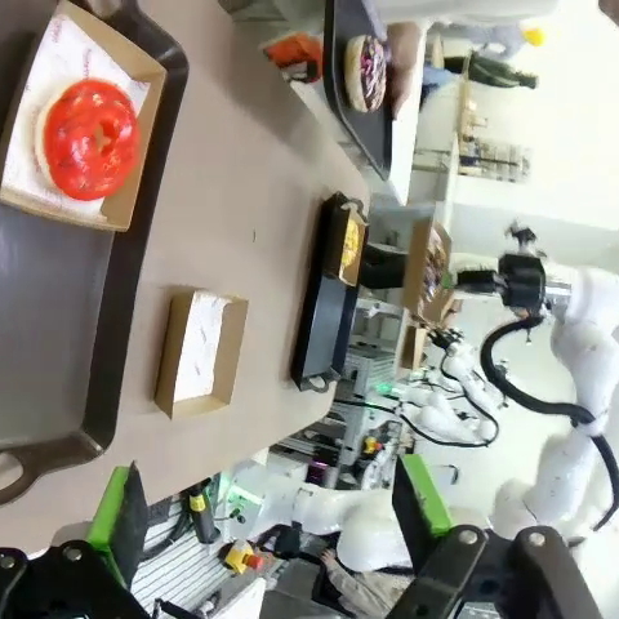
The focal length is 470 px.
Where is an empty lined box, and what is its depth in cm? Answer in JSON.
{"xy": [201, 352], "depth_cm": 57.2}
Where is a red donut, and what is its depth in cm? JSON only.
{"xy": [89, 136], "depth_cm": 29.7}
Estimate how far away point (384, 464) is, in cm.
292.9
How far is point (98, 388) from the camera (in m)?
0.401
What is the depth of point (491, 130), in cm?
423.7
